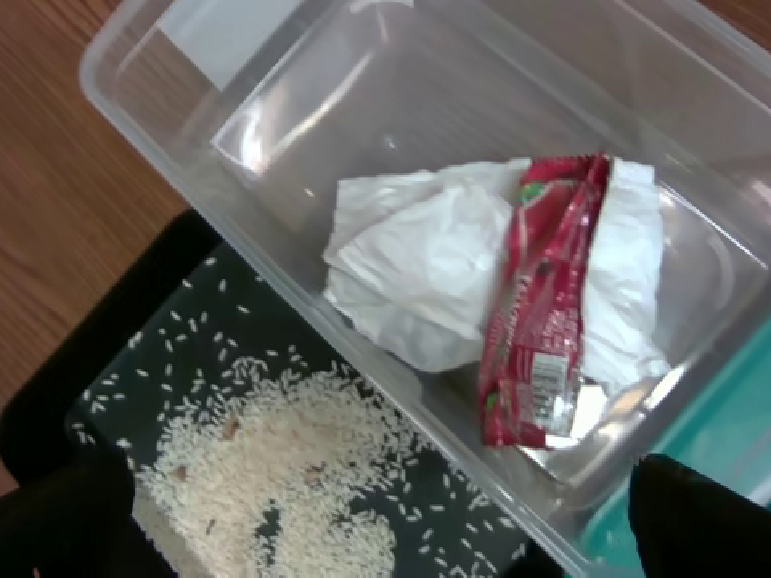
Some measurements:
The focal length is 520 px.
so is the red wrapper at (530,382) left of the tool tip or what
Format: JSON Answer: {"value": false}
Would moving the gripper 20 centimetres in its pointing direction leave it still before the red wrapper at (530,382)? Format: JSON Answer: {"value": false}
